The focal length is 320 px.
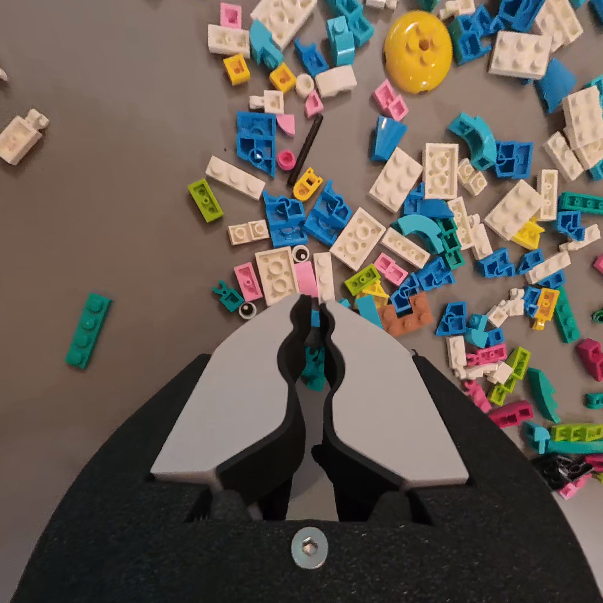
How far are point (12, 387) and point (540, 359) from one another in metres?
0.258

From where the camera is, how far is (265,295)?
14.5 cm

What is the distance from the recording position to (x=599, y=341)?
0.571 ft

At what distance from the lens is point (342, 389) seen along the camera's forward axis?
8.1 cm

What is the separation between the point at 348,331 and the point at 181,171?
10.0 cm

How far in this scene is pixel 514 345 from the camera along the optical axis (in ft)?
0.550

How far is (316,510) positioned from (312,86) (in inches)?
7.96

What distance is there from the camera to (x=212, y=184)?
0.144 meters

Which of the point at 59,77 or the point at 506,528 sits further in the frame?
the point at 59,77

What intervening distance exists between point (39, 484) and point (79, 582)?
0.134 metres

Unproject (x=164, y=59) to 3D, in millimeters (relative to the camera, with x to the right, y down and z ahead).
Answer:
(-54, -96, 139)

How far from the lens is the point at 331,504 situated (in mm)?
161

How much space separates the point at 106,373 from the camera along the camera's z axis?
0.144 m

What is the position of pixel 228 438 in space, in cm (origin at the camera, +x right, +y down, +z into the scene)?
(-1.6, 3.0, 6.8)

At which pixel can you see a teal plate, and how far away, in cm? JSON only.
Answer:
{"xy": [88, 331], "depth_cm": 13.9}

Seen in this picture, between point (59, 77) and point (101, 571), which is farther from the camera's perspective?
point (59, 77)

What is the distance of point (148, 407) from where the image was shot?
0.077 meters

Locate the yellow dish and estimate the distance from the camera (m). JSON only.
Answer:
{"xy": [417, 52], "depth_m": 0.145}
